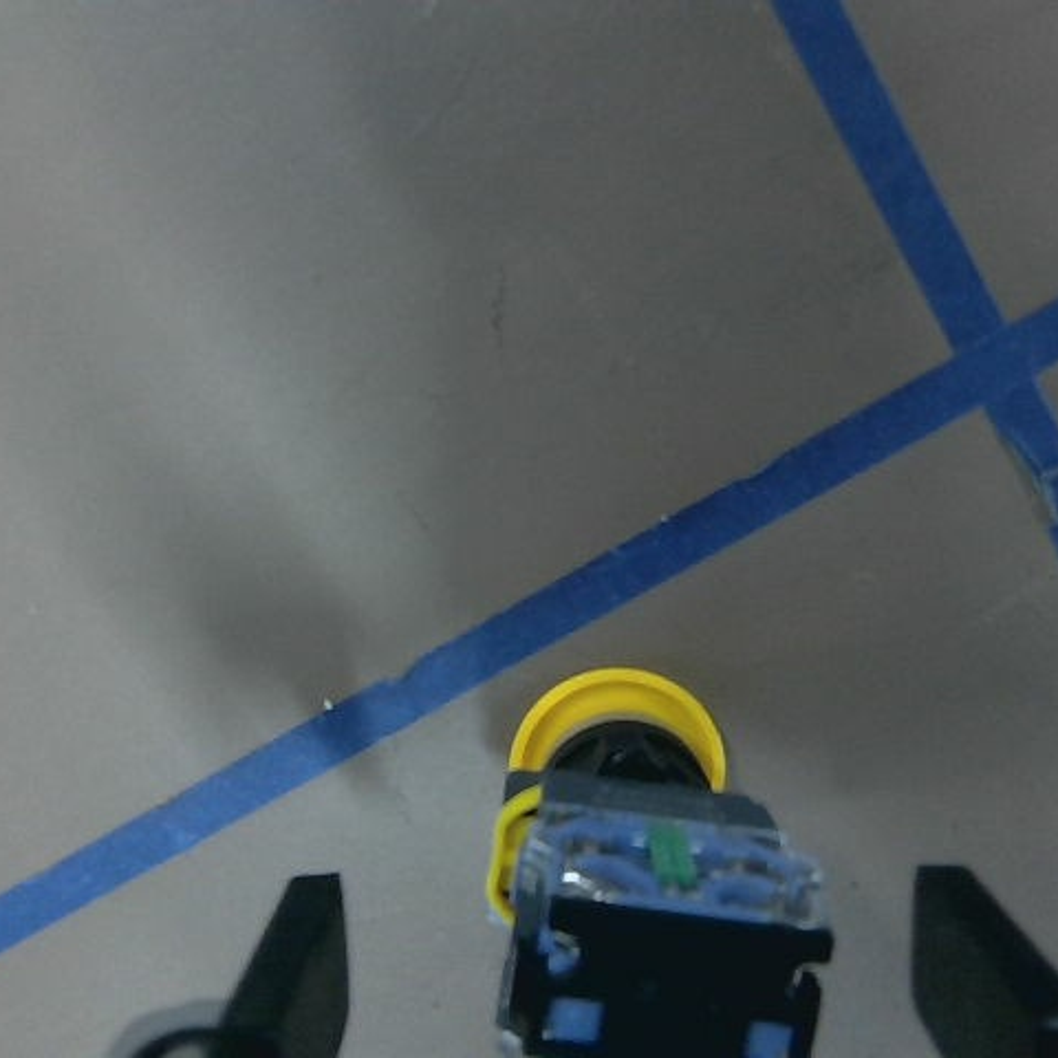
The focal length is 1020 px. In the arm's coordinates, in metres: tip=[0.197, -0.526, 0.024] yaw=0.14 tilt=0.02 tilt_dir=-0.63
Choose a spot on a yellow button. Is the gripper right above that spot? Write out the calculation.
Yellow button: pixel (613, 728)
Going straight down, the gripper lands at: (609, 819)
Gap right in the image ≈ -0.001 m
Gap up in the image ≈ 0.024 m
Image right, in the arm's axes = (cos(yaw), sin(yaw)) = (cos(0.14), sin(0.14)) = (0.990, 0.140)
Image up, in the arm's axes = (-sin(yaw), cos(yaw)) = (-0.140, 0.990)
Move = gap right × image right + gap up × image up = -0.001 × (0.990, 0.140) + 0.024 × (-0.140, 0.990) = (-0.004, 0.024) m
New position = tip + move = (0.197, -0.526) + (-0.004, 0.024) = (0.193, -0.502) m
Distance to move = √((-0.004)² + 0.024²) = 0.024 m
Lined up (within 0.02 m)? 0.024 ≥ 0.02, so no
